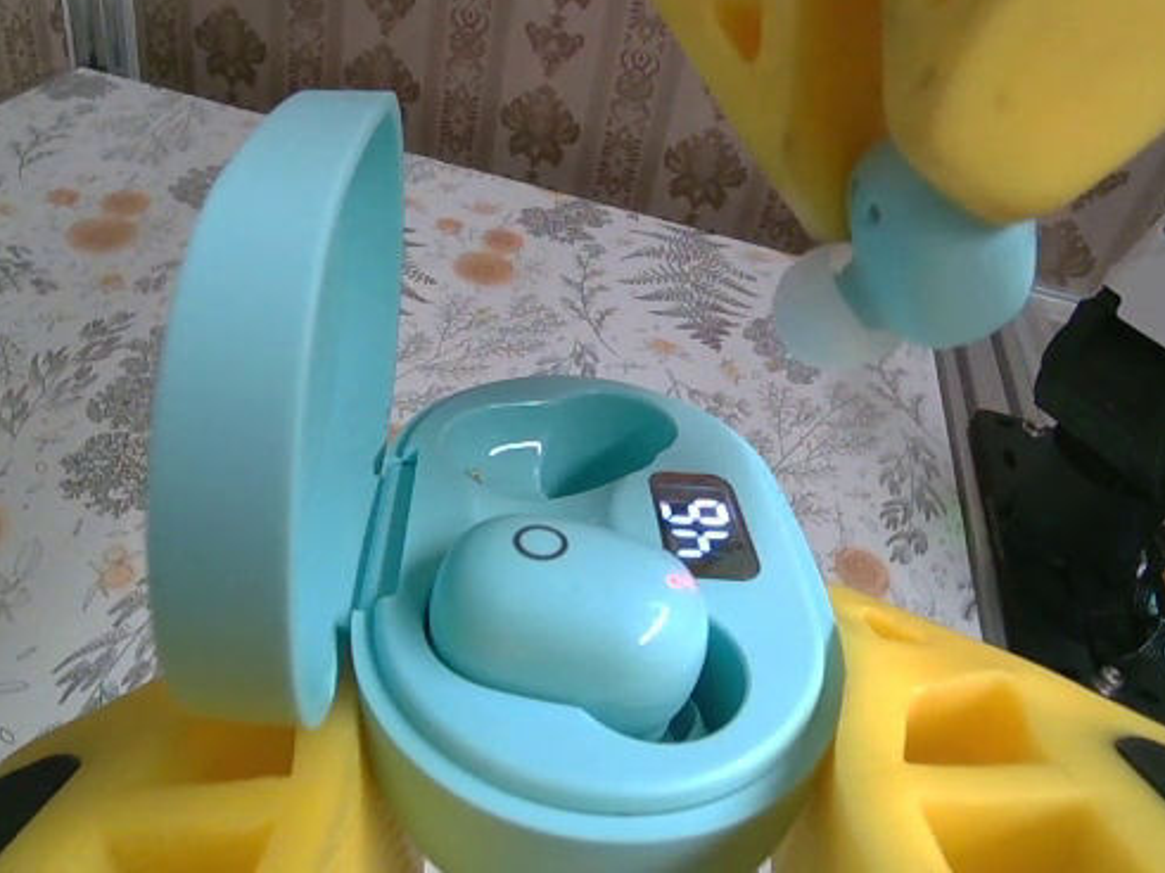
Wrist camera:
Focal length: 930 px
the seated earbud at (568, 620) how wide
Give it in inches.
0.5
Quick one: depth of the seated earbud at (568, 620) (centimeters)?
6.4
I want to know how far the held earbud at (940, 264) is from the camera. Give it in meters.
0.072
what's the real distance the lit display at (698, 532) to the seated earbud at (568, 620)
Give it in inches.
0.8
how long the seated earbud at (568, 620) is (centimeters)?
2.0
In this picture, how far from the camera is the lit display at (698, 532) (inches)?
3.2
